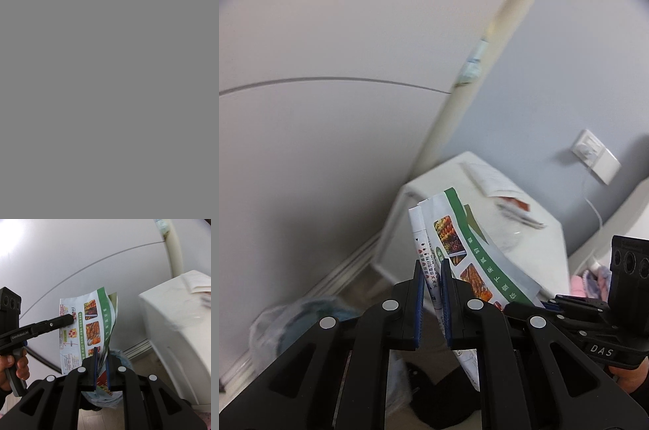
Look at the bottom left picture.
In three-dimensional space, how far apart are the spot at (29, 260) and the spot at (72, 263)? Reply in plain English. They're about 169 millimetres apart.
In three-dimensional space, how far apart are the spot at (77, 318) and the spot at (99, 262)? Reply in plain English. They're about 234 millimetres apart.
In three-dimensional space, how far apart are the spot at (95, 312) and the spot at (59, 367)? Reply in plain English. They're about 562 millimetres apart.
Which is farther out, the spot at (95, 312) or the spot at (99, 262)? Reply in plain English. Probably the spot at (99, 262).
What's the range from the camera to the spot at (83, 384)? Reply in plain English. Approximately 64 millimetres.
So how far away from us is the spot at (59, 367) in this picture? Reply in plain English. Estimated at 550 millimetres.
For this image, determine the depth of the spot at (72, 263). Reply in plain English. Roughly 269 millimetres from the viewpoint.
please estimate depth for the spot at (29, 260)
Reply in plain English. The depth is 217 millimetres.
